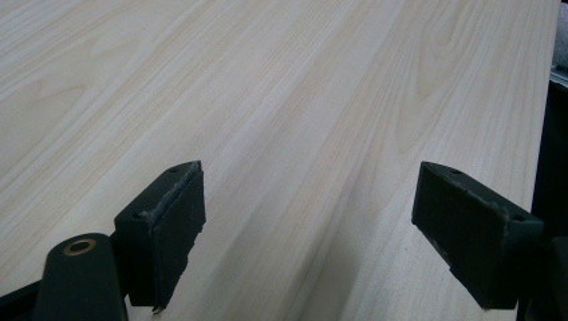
Ranking the spot at column 97, row 202 and the spot at column 500, row 300 by depth, the farther comes out as the spot at column 97, row 202.
Measured from the camera, the spot at column 35, row 95 sits behind the spot at column 450, row 191 by 0.082 metres.
The camera is separated from the spot at column 298, row 62 by 0.178 metres.
Comparing the spot at column 121, row 257 with the spot at column 409, row 15, the nearer to the camera is the spot at column 121, row 257.
